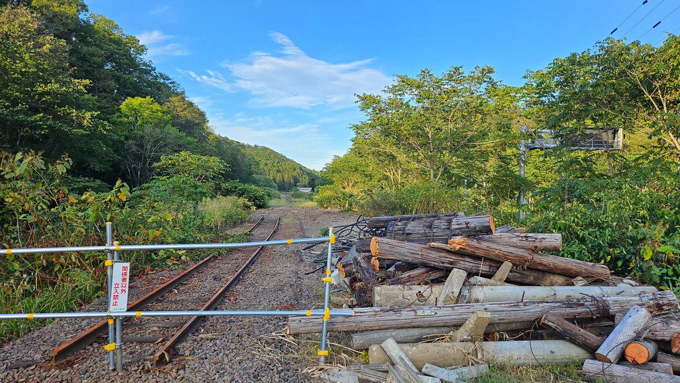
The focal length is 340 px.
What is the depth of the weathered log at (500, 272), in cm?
468.0
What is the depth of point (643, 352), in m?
3.281
